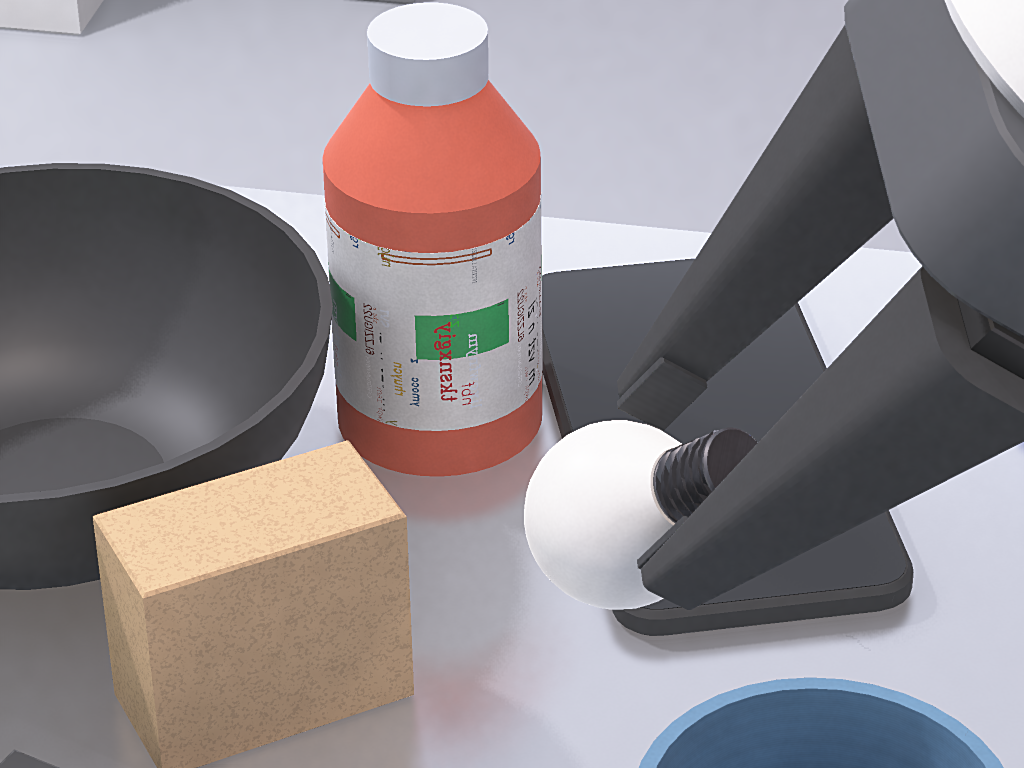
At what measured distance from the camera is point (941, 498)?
2.422ft

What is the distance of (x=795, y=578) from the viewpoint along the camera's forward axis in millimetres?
699

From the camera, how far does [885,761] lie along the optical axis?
0.516 meters

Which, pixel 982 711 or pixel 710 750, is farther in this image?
pixel 982 711

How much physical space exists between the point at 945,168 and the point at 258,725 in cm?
25.3

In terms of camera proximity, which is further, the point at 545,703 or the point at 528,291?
the point at 528,291

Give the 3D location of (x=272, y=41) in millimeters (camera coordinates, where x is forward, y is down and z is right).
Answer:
(2497, -302, -211)

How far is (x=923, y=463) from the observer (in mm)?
498

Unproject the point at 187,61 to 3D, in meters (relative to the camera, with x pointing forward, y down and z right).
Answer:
(2.469, -0.281, -0.283)

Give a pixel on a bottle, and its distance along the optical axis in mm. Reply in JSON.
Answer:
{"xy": [434, 253], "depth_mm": 708}

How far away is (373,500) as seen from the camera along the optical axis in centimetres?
65.0

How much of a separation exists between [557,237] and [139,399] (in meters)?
0.145

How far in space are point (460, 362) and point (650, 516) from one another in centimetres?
18.3

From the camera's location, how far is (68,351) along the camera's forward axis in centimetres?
77.7

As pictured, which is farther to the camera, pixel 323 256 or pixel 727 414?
pixel 323 256

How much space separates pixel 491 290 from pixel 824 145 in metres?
0.188

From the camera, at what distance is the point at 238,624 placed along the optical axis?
640 millimetres

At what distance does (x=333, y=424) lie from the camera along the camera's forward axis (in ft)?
2.521
